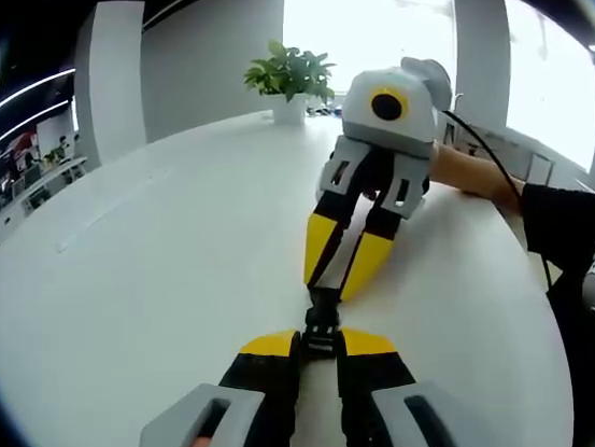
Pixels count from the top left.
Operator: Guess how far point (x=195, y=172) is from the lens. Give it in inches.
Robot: 15.0
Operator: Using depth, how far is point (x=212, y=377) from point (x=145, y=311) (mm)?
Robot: 77
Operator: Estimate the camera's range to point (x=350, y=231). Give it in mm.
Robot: 217
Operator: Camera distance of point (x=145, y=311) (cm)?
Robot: 13.4
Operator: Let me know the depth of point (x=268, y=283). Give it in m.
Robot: 0.163
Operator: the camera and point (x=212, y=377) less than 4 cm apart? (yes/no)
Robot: No
